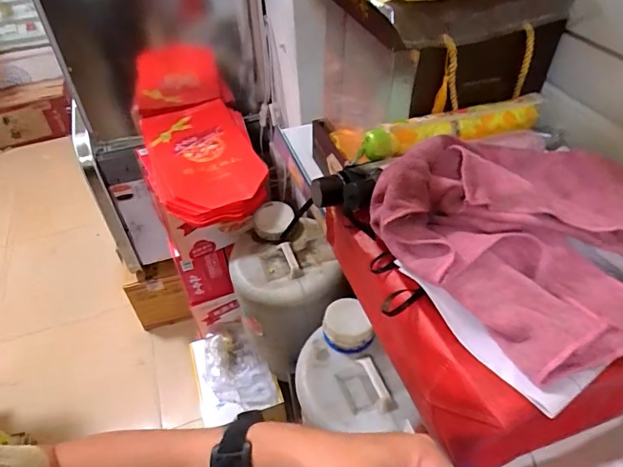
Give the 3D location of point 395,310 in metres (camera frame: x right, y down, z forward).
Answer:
(0.084, 0.077, 0.454)

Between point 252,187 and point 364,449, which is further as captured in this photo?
point 252,187

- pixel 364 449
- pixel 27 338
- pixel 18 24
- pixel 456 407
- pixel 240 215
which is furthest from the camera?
pixel 18 24

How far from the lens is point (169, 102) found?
130.8cm

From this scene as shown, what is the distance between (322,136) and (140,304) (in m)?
1.22

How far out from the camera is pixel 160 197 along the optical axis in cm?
103.8

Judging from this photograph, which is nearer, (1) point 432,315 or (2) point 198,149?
(1) point 432,315

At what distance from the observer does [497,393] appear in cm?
38.7

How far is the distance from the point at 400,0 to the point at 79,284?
188.2 centimetres

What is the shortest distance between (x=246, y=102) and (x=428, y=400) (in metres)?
1.21

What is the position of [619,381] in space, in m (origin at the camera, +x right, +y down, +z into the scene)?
(0.284, 0.137, 0.418)

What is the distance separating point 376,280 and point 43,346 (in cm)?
168.1

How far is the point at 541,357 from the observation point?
1.230 feet

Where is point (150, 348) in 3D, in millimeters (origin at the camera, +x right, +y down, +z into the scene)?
(-642, 457, 1804)

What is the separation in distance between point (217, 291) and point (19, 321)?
96.8 cm

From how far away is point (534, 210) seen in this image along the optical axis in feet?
1.48

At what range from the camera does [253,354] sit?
1.41 meters

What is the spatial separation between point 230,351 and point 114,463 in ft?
3.24

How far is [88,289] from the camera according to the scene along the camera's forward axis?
6.265 feet

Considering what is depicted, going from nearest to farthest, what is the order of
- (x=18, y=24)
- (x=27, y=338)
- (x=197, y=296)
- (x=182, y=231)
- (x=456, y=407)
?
1. (x=456, y=407)
2. (x=182, y=231)
3. (x=197, y=296)
4. (x=27, y=338)
5. (x=18, y=24)

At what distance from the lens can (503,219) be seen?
45.3cm

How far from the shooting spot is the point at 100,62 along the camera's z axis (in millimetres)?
1135

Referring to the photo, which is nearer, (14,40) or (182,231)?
(182,231)
